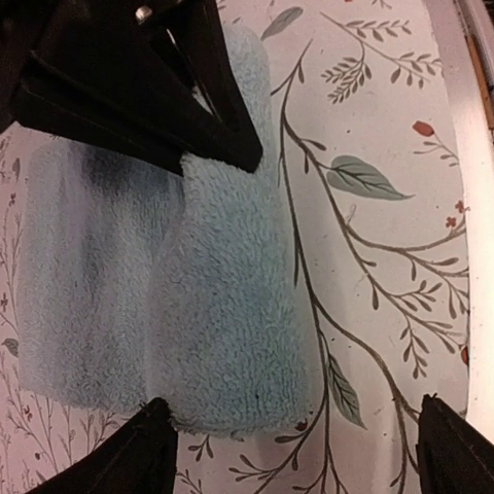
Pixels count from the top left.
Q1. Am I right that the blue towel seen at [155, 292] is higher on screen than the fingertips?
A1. Yes.

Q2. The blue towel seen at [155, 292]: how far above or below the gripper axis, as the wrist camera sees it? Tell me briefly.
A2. Approximately 2.9 cm up.

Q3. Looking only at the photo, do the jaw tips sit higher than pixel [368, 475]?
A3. Yes.

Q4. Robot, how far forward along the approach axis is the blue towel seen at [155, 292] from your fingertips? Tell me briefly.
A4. Roughly 2.2 cm ahead of the tips.

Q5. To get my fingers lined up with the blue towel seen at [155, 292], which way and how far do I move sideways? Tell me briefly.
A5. That's 4.3 cm to the left.

